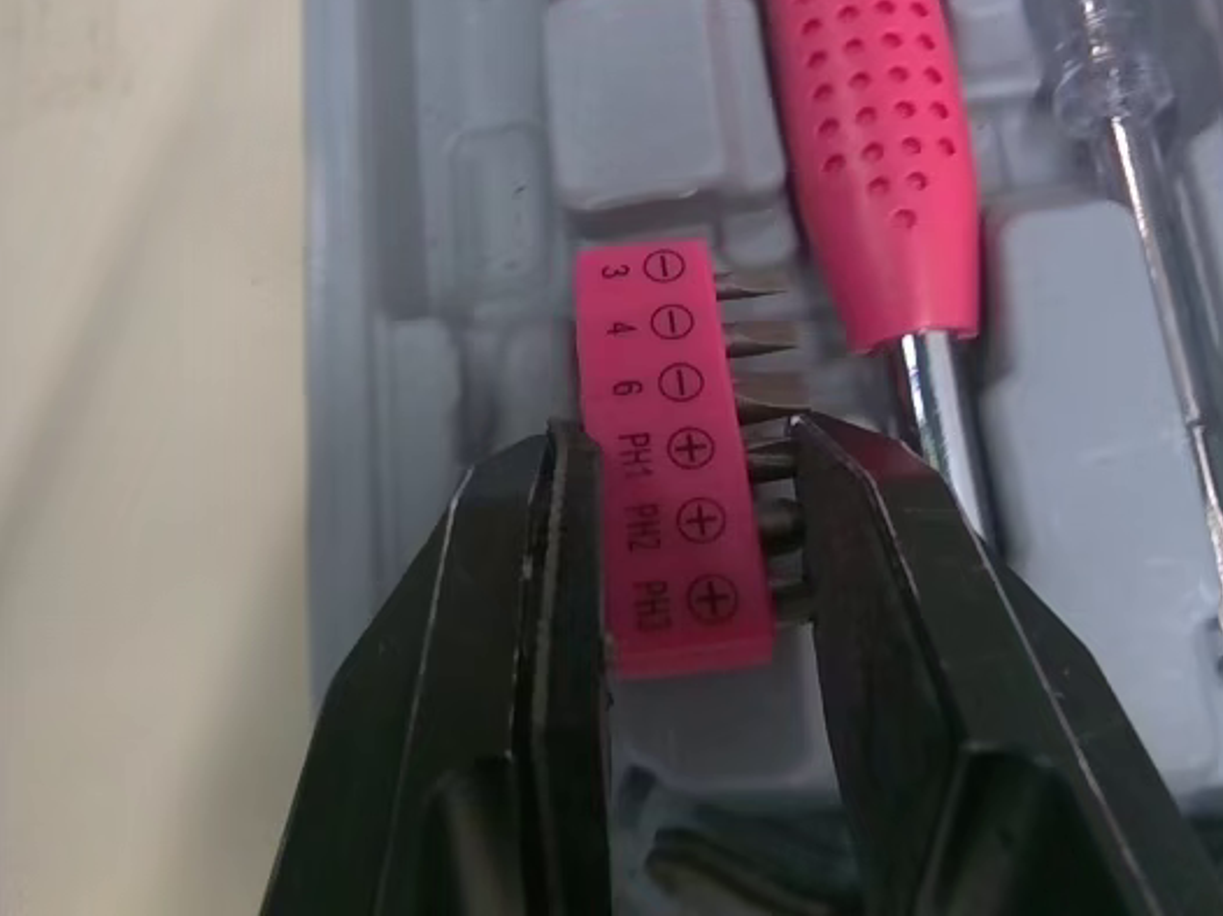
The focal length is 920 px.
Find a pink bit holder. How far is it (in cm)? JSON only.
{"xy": [668, 463], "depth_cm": 10.1}
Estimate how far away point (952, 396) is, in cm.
10.0
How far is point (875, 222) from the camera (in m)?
0.103
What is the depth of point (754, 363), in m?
0.108
